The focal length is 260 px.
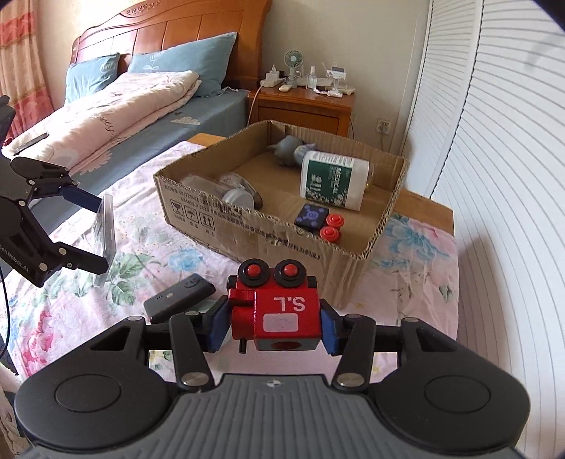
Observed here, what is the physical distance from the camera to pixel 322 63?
3.871 feet

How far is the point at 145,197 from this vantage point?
38.2 centimetres

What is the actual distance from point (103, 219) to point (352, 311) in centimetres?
26.4

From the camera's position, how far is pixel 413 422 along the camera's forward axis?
3.7 cm

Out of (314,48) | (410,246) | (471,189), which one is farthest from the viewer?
(314,48)

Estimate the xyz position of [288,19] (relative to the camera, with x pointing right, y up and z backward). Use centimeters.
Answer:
(8.0, 120.2, -103.7)

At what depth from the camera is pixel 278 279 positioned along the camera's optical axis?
0.435 ft

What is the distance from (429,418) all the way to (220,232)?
0.836ft

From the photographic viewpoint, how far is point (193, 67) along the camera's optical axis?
40.18 inches

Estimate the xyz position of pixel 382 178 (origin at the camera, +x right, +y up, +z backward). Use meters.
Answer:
(0.173, 0.101, -0.384)

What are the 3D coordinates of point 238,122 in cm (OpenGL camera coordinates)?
(-16.0, 54.3, -109.8)

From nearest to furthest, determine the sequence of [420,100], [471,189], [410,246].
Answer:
[410,246], [471,189], [420,100]

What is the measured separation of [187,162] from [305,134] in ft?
0.671

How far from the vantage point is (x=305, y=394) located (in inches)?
1.98

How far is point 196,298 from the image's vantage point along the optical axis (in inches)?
8.88

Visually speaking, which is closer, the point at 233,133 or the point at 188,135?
the point at 188,135

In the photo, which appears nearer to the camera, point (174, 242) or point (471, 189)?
point (174, 242)

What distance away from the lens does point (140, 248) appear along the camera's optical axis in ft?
0.990

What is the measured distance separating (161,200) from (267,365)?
0.226m

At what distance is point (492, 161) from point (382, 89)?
1.085 meters

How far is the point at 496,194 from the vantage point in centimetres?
34.6

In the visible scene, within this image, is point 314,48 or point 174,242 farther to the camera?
point 314,48

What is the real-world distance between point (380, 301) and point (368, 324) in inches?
7.36
